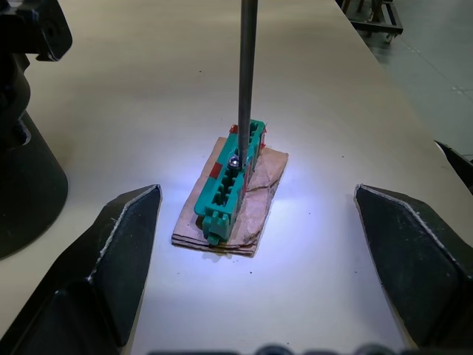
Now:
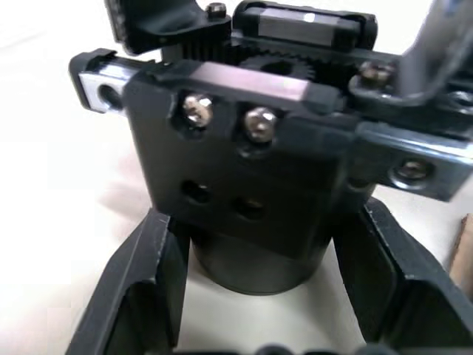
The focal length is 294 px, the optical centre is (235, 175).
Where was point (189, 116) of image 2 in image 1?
out of view
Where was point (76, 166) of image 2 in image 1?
out of view
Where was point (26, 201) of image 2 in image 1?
out of view
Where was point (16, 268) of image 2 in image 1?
out of view
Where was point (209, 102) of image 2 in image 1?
out of view
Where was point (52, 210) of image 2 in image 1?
out of view
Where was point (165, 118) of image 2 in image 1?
out of view
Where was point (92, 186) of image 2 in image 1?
out of view
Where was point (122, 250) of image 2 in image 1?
on the gripper
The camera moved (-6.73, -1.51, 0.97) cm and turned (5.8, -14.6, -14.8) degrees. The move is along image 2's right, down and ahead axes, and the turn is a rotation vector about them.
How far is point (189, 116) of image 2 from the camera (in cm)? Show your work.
In image 1: out of view, so can't triangulate
Depth: about 5.2 cm
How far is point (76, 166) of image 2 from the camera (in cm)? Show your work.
In image 1: out of view, so can't triangulate
Depth: about 12.7 cm
